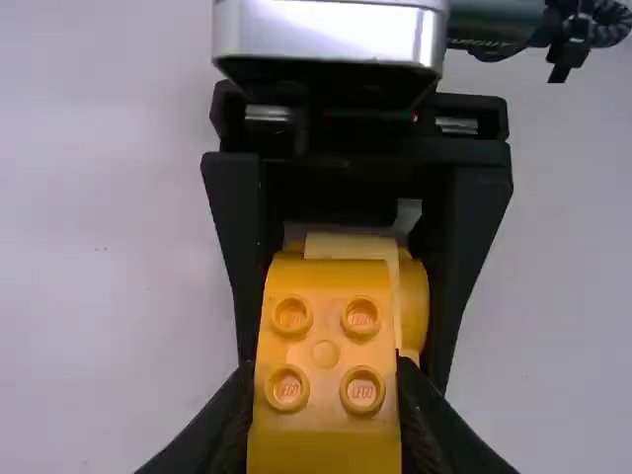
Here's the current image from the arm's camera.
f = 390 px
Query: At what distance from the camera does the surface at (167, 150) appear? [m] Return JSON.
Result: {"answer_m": 0.223}
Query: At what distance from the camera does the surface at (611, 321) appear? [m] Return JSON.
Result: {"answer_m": 0.163}
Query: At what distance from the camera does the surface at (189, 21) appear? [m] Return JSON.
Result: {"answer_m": 0.305}
